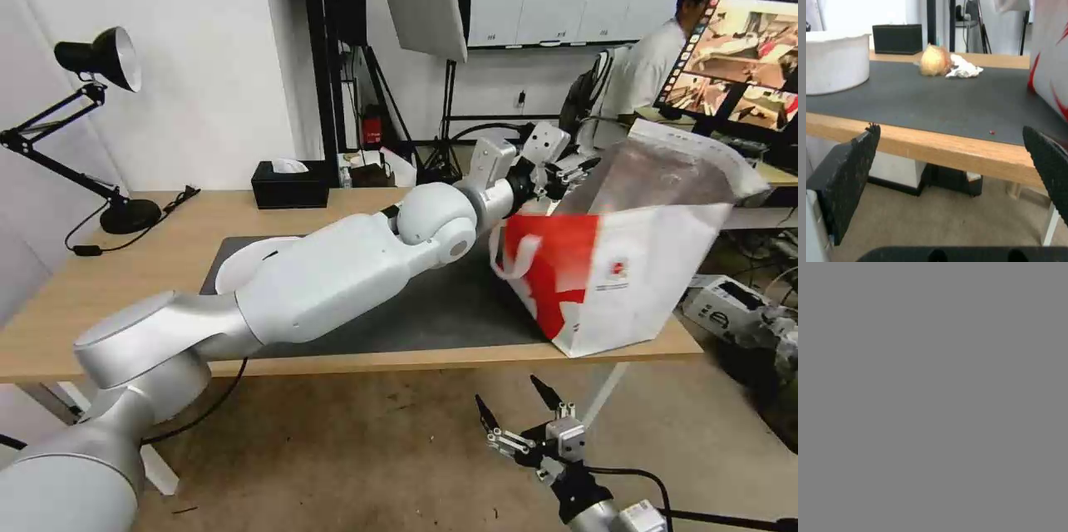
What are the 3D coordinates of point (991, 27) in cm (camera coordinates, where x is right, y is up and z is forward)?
(83.1, 119.9, 269.3)

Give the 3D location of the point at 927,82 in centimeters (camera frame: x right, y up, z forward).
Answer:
(-2.6, 10.0, 47.7)

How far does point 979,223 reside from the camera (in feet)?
3.531

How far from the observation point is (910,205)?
1170mm

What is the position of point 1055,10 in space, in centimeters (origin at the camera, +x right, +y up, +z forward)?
(16.7, 12.8, 24.4)

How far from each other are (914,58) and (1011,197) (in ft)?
3.177

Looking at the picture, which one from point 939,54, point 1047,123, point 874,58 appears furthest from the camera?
point 874,58

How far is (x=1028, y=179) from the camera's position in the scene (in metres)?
0.218

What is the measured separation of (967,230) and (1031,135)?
1.032 m

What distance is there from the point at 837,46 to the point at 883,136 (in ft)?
0.695

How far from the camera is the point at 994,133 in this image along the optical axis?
271 millimetres

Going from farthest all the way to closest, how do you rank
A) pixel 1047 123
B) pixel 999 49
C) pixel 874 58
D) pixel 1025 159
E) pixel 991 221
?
pixel 999 49, pixel 991 221, pixel 874 58, pixel 1047 123, pixel 1025 159

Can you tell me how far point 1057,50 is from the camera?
249 mm

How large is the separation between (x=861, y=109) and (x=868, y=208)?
0.955m

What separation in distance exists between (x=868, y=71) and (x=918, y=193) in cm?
87.4

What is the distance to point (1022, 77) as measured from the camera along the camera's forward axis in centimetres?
49.3

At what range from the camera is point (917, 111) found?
337mm

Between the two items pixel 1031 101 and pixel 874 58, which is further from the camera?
pixel 874 58

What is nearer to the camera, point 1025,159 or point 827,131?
point 1025,159

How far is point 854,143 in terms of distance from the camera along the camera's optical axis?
0.095m

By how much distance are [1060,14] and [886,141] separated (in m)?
0.285

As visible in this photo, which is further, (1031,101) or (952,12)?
(952,12)

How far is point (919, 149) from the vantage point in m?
0.262
